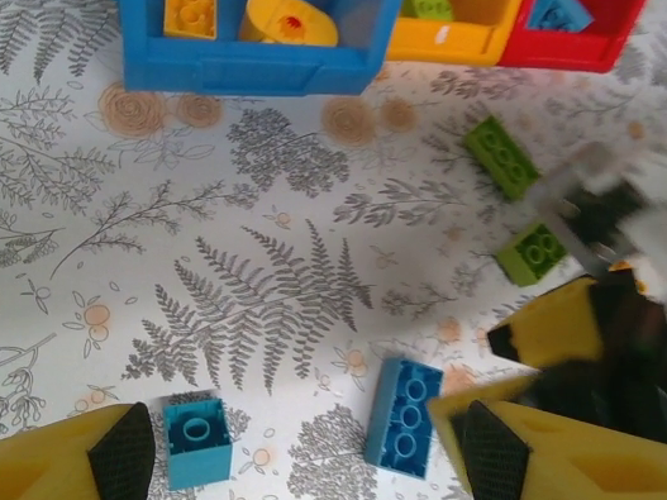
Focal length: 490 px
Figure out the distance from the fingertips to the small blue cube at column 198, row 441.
roughly 17.6 centimeters
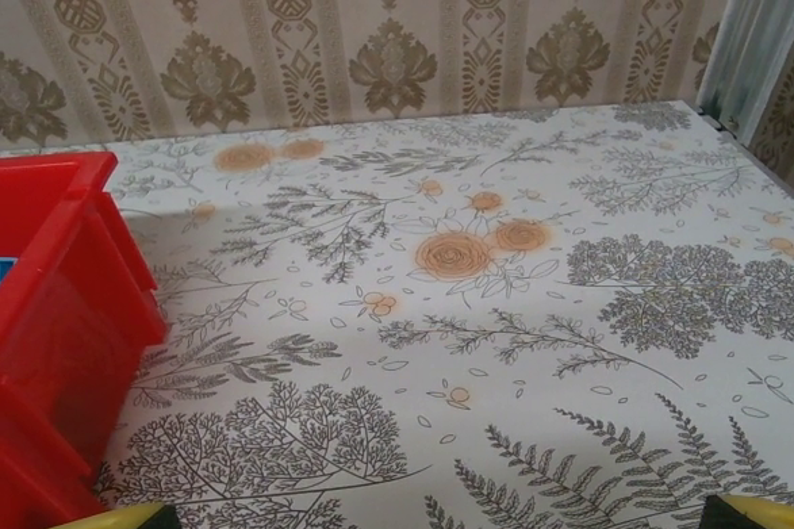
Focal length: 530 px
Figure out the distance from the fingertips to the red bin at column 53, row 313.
roughly 15.2 centimeters
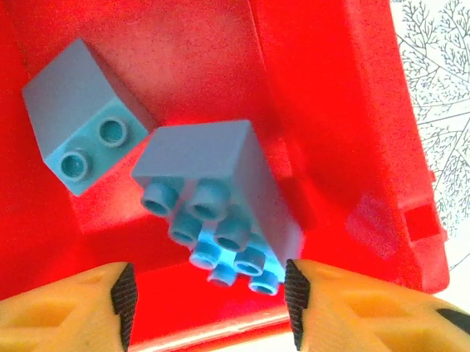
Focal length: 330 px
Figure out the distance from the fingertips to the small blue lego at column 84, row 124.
roughly 5.9 centimeters
